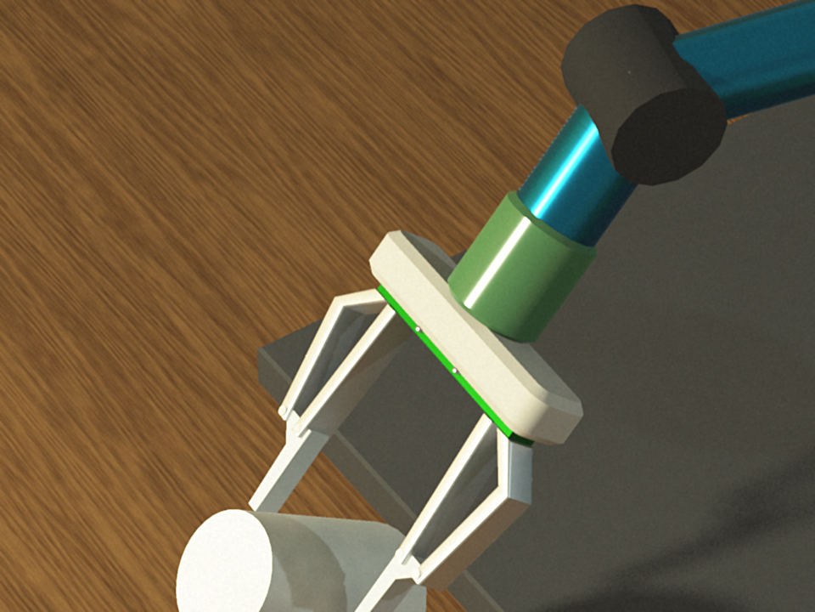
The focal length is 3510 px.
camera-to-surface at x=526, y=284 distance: 1.59 metres.
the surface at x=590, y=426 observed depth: 1.91 metres.
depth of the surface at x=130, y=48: 3.51 metres.
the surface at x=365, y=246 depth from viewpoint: 3.31 metres.
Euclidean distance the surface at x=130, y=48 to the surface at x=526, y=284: 1.96 metres.
